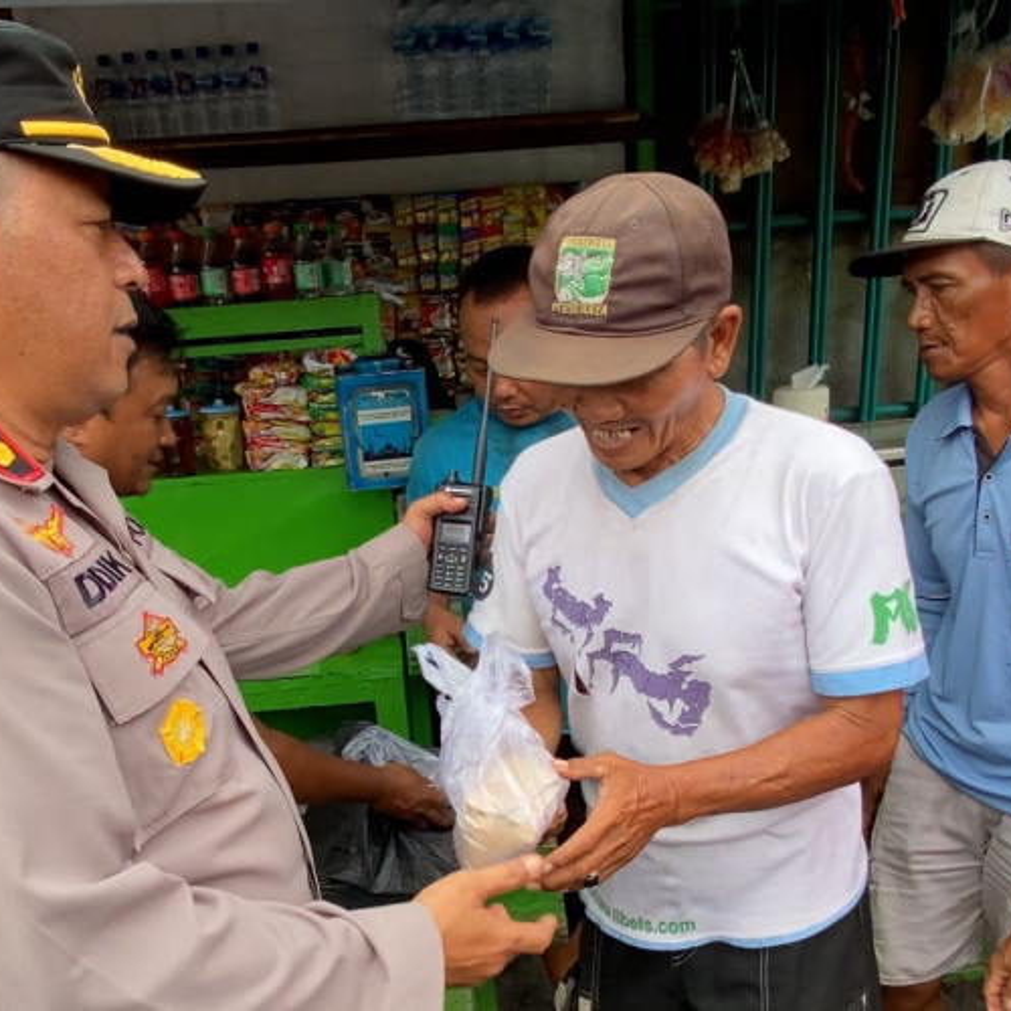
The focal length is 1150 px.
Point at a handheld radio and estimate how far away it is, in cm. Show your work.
Pixel: (468, 520)
Endpoints: (447, 595), (498, 316)
Span in pixels = √((498 − 447)² + (595 − 316)²) = 284 px
Physical span ≈ 29.9 cm
Distance = focal length × physical span / span in pixels = 1150 × 29.9 / 284 = 121.1 cm
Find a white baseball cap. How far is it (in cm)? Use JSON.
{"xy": [981, 215], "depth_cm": 120.4}
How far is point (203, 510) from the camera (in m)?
1.688
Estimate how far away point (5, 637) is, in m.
0.695
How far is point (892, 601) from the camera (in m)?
0.865
